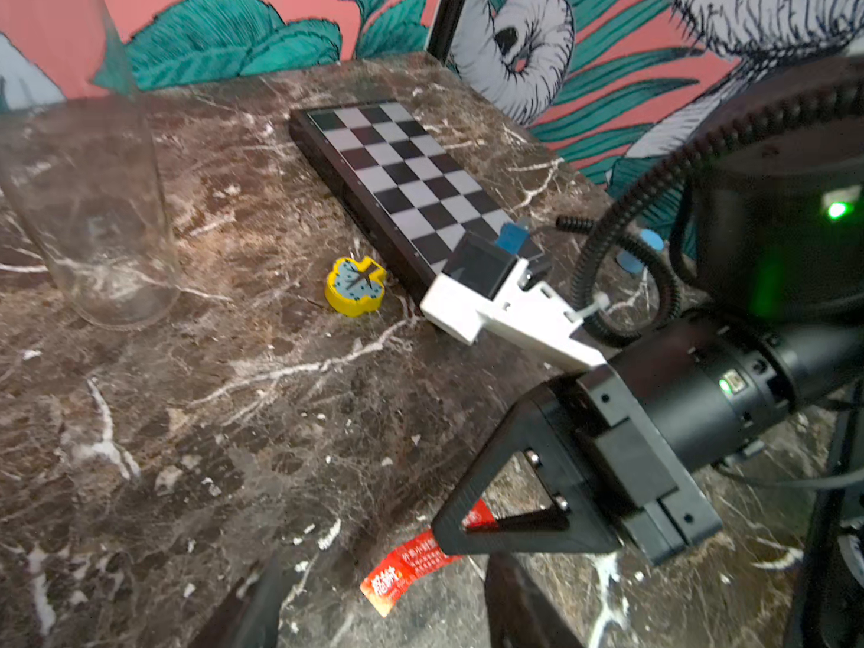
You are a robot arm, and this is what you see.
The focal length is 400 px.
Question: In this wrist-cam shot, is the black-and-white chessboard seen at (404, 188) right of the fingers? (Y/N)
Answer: Y

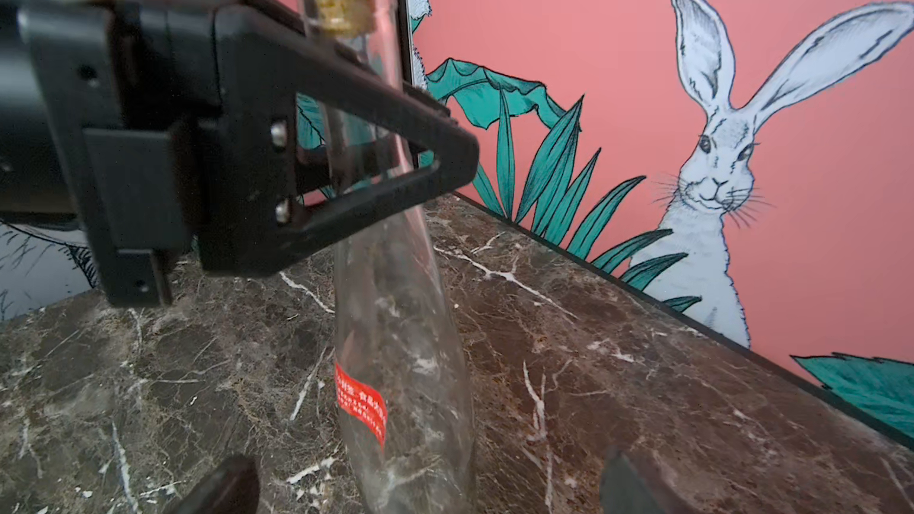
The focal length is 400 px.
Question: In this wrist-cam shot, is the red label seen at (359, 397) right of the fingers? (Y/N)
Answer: N

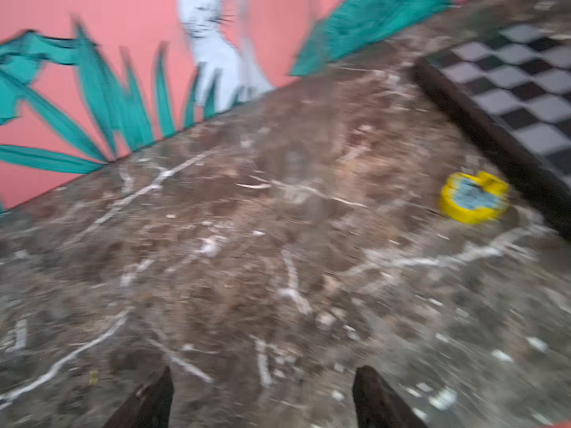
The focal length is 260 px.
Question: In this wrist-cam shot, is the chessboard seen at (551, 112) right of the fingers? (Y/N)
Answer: Y

